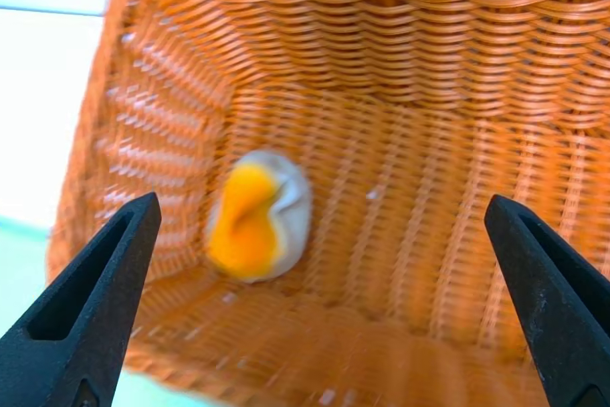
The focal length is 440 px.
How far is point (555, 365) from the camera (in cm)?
8.5
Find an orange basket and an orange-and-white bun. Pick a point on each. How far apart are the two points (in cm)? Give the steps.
Orange basket: pixel (442, 96), depth: about 22.6 cm
Orange-and-white bun: pixel (257, 229), depth: about 23.2 cm
Difference in the image plane: about 11.9 cm
Depth difference = 23.2 - 22.6 = 0.6 cm
Distance = sqrt(difference in the image plane^2 + depth difference^2) = sqrt(11.9^2 + 0.6^2) = 11.9 cm
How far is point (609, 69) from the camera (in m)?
0.180
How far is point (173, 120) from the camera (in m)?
0.240
